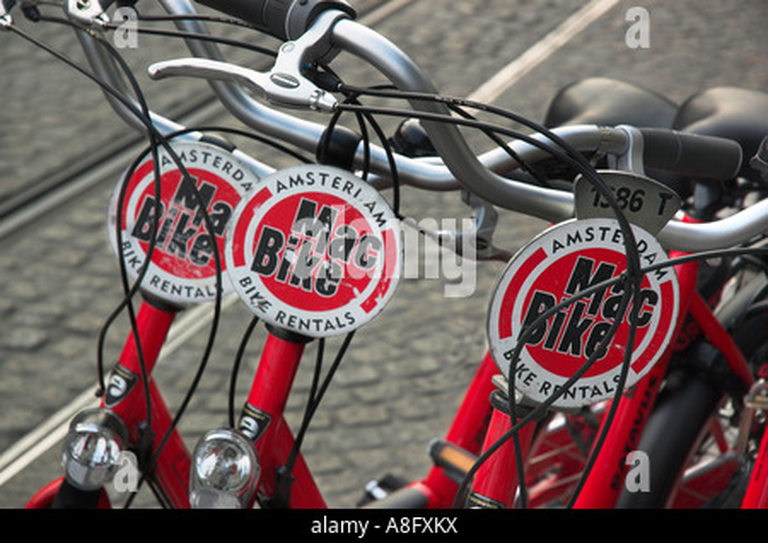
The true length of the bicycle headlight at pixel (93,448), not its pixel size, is 0.08 metres.
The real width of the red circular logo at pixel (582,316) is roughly 0.17 metres.
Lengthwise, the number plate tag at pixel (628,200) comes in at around 0.09 metres.
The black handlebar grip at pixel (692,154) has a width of 0.04 metres.
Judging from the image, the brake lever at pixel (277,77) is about 0.14 metres long.
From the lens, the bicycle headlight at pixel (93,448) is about 1.49 metres away.
